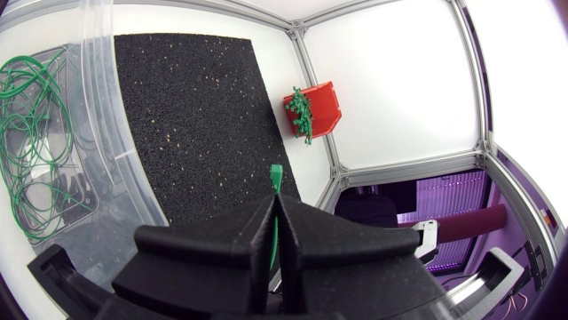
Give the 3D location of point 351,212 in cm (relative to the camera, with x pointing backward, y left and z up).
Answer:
(-101.4, -42.1, -37.5)

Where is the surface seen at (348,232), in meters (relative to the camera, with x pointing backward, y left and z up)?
(-0.046, -0.019, -0.022)

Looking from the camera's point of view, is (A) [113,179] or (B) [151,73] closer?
(A) [113,179]

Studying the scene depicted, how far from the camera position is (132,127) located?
0.235m

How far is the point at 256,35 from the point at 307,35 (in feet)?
1.081

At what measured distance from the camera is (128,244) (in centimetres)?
19.4

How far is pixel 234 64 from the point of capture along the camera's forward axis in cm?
44.2

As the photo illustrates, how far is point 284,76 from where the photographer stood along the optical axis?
67.1cm

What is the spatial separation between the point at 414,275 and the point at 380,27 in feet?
2.855

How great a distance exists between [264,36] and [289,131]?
329 mm

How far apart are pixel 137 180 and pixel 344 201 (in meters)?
1.150

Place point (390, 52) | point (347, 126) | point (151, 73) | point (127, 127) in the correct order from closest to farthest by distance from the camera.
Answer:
1. point (127, 127)
2. point (151, 73)
3. point (390, 52)
4. point (347, 126)

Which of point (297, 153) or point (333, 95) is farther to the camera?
point (333, 95)

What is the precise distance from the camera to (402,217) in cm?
212.4

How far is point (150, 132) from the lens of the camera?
0.848 feet

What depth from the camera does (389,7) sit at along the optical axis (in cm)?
57.2

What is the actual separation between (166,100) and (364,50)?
2.434ft

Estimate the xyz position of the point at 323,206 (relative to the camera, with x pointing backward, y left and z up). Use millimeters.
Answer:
(-695, -174, -224)

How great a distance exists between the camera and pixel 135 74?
240mm

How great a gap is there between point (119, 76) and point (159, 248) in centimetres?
29.9

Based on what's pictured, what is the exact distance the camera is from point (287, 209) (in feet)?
0.243

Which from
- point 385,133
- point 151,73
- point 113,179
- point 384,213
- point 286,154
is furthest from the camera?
point 384,213

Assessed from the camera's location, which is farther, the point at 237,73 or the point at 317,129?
the point at 317,129
